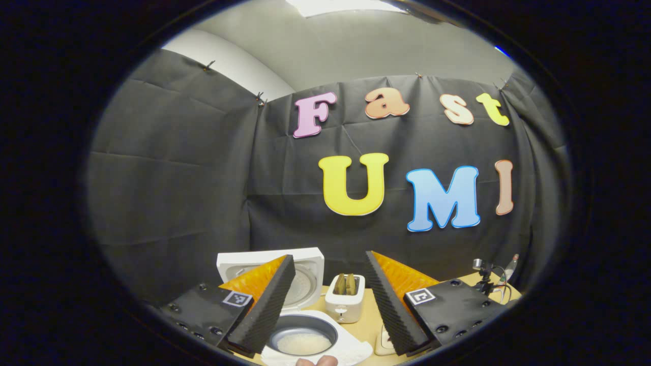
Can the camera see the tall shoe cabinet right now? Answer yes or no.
No.

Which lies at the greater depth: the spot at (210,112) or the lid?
The spot at (210,112).

